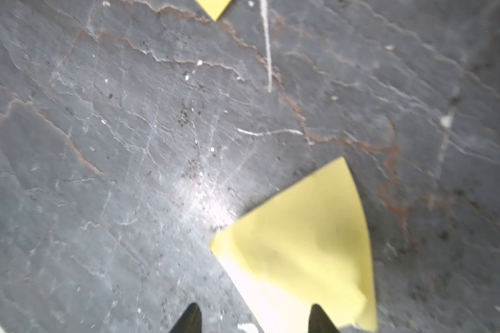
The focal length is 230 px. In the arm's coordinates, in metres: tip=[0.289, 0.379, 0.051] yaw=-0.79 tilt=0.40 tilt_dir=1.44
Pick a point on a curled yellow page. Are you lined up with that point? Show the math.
Curled yellow page: at (293, 254)
Spot straight below the gripper: (273, 274)
Gap right in the picture ≈ 0.011 m
Gap up in the picture ≈ 0.012 m
Picture right, in the arm's axes = (cos(yaw), sin(yaw)) = (cos(-0.79), sin(-0.79)) = (0.704, -0.710)
Picture up, in the arm's axes = (-sin(yaw), cos(yaw)) = (0.710, 0.704)
Move = gap right × picture right + gap up × picture up = 0.011 × (0.704, -0.710) + 0.012 × (0.710, 0.704) = (0.016, 0.001) m
Target = tip + move = (0.289, 0.379) + (0.016, 0.001) = (0.305, 0.380) m
Distance to move = √(0.016² + 0.001²) = 0.016 m
Lined up (within 0.02 m)? 0.016 < 0.02, so yes
